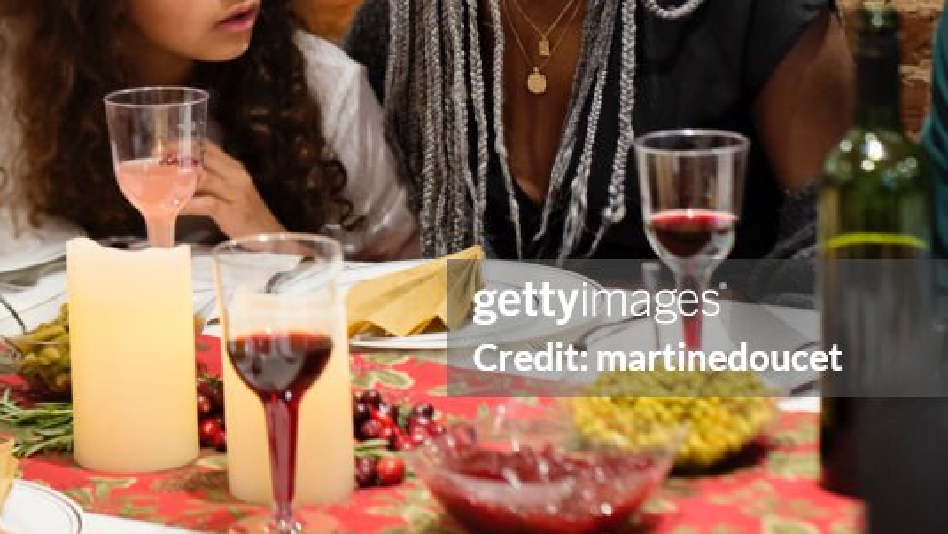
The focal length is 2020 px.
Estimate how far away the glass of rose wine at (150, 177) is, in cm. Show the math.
Edge pixels: (158, 87), (158, 248)
True size ~ 12.9 cm
Size in pixels = 248 - 87 = 161 px
Depth = focal length * true size / size in pixels = 2020 * 12.9 / 161 = 161.9 cm
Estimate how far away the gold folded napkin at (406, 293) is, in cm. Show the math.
Edge pixels: (347, 320), (480, 283)
True size ~ 11.5 cm
Size in pixels = sqrt((480 - 347)**2 + (320 - 283)**2) = 138 px
Depth = focal length * true size / size in pixels = 2020 * 11.5 / 138 = 168.3 cm
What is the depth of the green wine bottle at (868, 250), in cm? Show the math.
Edge pixels: (856, 28), (856, 496)
True size ~ 30.0 cm
Size in pixels = 496 - 28 = 468 px
Depth = focal length * true size / size in pixels = 2020 * 30.0 / 468 = 129.5 cm
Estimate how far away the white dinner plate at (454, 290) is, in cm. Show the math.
Edge pixels: (346, 322), (610, 312)
True size ~ 22.2 cm
Size in pixels = sqrt((610 - 346)**2 + (322 - 312)**2) = 264 px
Depth = focal length * true size / size in pixels = 2020 * 22.2 / 264 = 169.9 cm
